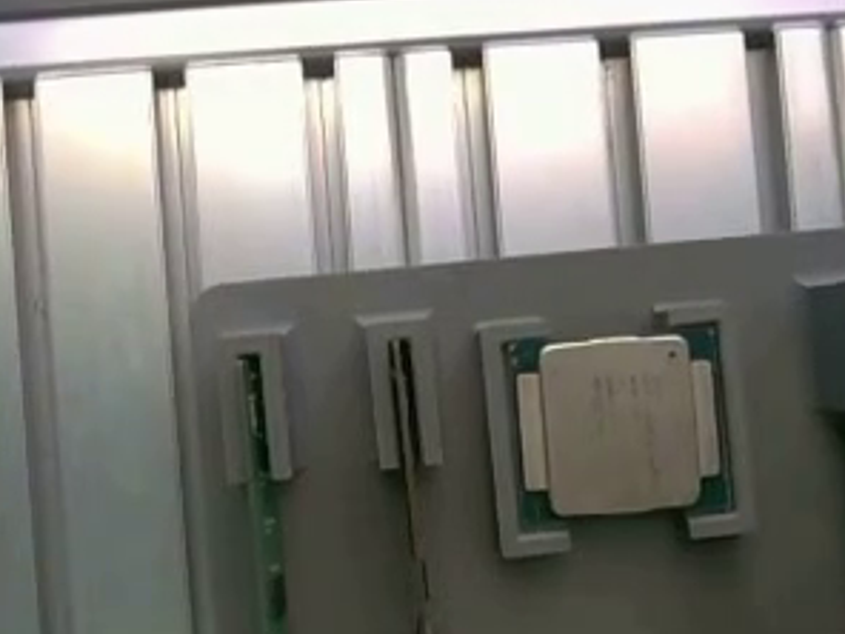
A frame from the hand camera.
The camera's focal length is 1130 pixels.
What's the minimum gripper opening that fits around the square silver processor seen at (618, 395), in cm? My estimate is 3.7cm.
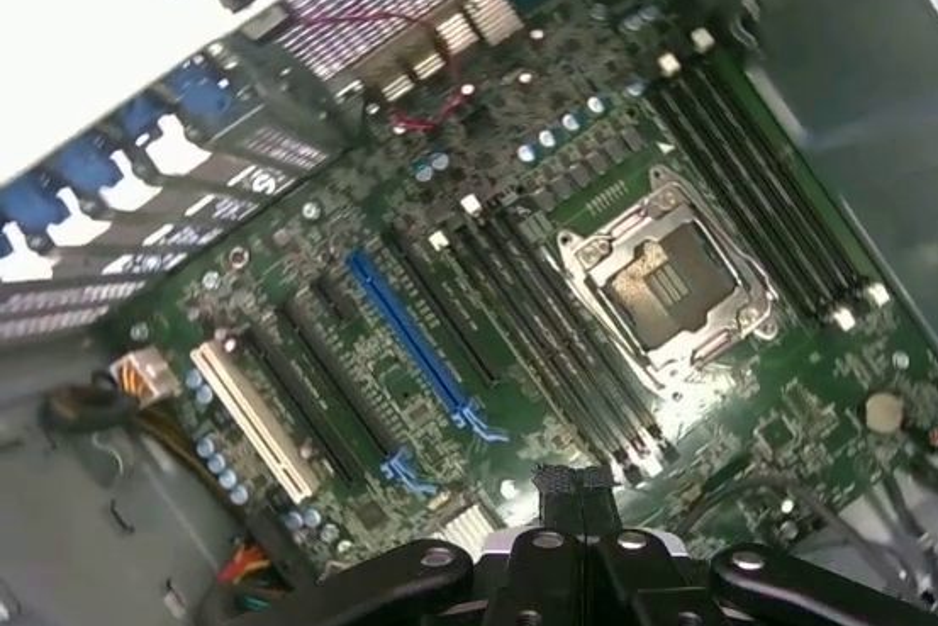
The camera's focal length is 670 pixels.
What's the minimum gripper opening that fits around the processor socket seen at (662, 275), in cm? My estimate is 7.5cm.
